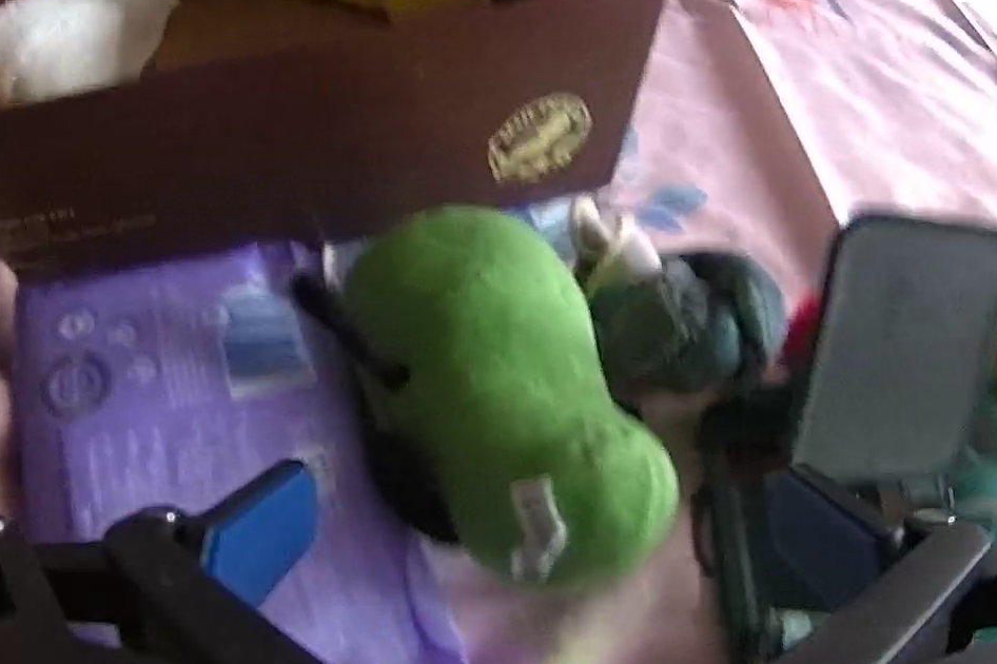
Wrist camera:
[request] If the sewn tag seen at (536, 518) were turned to face away from the purple pack, which way would it face in the image, left or right?
[reply] right
[request] Would a stick that only spans the distance from the camera to the sewn tag seen at (536, 518) be long enough to touch the dark green toy from the camera?
[reply] no
[request] Gust hitting the white plush seen at (61, 33) on its outward-facing side: would it move left or right in the photo?
[reply] right
[request] If the robot clears objects from left to right in the image, which does it pick first, the dark green toy or the white plush seen at (61, 33)?
[reply] the white plush
[request] Excluding the object nearer the left edge of the view, which one remains, the fat green plush seen at (516, 383) or the purple pack?
[reply] the fat green plush
[request] Which way should a wrist camera swing, right or left, to re-center its view from the dark green toy to the sewn tag seen at (536, 518)?
[reply] left
